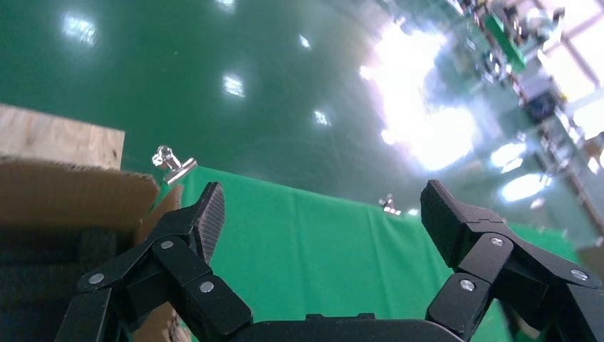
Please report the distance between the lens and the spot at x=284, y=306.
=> About 57.2 centimeters.
